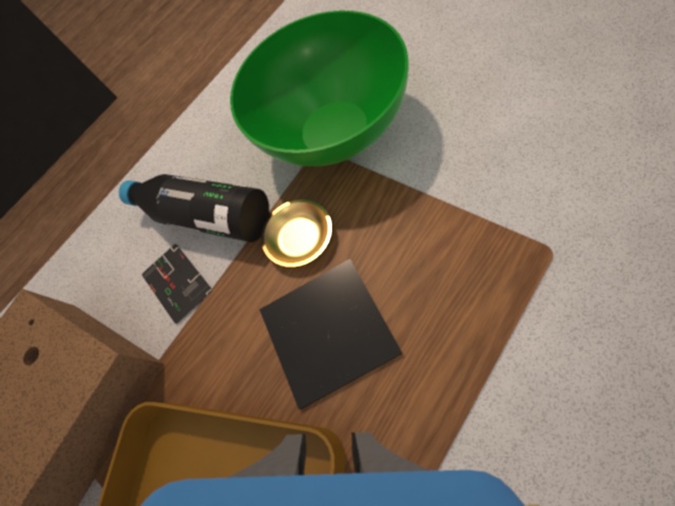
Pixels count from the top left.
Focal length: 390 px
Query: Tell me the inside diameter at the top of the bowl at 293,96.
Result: 18.5 centimeters
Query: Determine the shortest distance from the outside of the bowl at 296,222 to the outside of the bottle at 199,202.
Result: 0.6 centimeters
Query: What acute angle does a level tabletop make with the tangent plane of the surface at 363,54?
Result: 57 degrees
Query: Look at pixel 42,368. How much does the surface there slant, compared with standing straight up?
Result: 90 degrees
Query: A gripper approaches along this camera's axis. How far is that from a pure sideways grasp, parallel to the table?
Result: 63 degrees
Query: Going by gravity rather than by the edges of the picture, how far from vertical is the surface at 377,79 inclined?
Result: 42 degrees
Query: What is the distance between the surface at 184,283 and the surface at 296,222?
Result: 14.6 centimeters
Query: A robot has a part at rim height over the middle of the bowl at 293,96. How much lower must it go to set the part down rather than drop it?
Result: 8.0 centimeters
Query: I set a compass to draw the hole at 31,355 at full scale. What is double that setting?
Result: 1.8 centimeters
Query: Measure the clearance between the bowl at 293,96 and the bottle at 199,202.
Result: 3.6 centimeters
